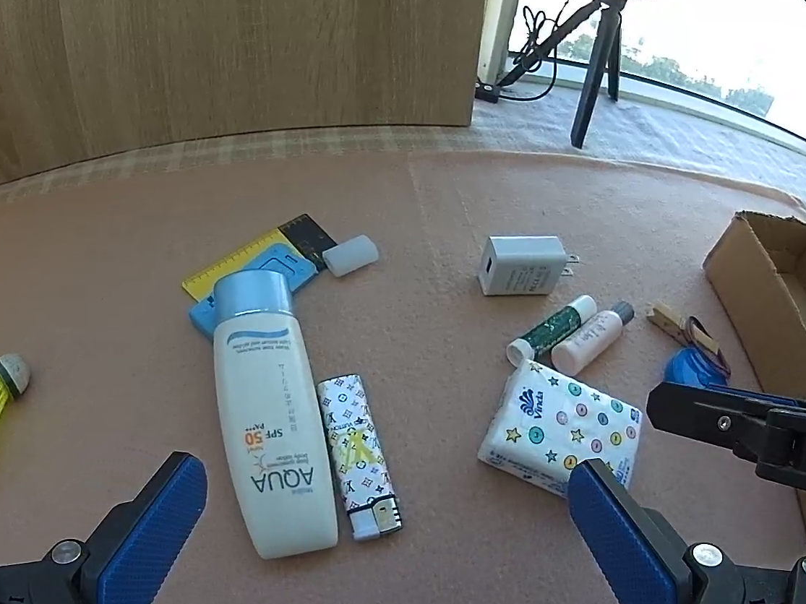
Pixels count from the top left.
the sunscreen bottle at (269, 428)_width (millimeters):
48
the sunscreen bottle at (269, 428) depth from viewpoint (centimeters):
19
